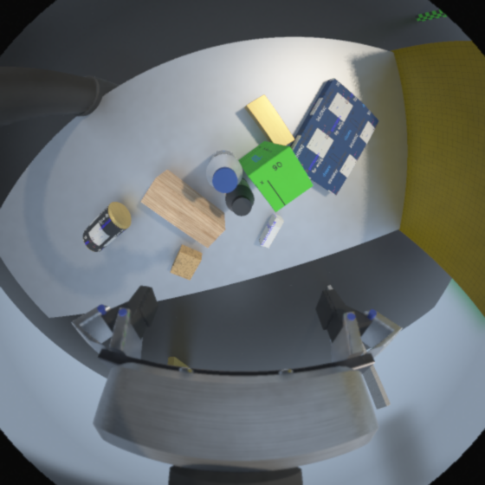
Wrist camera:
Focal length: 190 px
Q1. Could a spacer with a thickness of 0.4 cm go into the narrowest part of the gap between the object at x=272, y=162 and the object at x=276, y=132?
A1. Yes.

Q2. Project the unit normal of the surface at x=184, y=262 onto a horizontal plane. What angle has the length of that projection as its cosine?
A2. ~90 deg.

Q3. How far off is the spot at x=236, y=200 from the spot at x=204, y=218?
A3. ~7.4 cm.

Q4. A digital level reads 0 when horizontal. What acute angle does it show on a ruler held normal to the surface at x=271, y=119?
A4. ~90 deg.

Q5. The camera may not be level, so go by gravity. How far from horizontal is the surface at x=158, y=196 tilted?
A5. ~0 deg.

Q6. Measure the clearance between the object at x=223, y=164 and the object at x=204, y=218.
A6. ~5.3 cm.

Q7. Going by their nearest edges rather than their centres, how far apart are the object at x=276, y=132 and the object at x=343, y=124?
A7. ~0.8 cm.

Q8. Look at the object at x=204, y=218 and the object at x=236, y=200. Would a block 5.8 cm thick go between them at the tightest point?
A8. No.

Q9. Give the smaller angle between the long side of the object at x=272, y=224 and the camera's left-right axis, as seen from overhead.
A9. ~66 deg.

